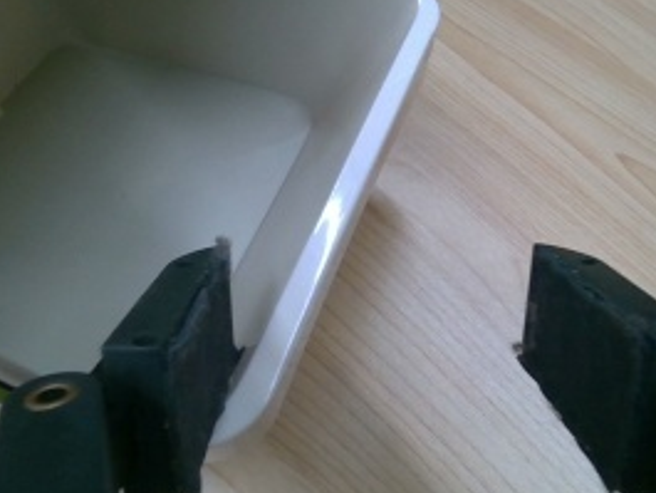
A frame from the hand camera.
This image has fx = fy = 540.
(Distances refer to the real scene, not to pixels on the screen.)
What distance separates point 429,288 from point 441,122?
~68 mm
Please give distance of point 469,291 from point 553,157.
I get 64 mm.
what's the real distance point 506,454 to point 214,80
Straight line: 163 mm.
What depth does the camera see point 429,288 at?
Close to 166 mm.
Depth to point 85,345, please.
It's about 156 mm away.
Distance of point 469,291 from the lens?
166 mm or so.
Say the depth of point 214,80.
I'd say 207 mm.
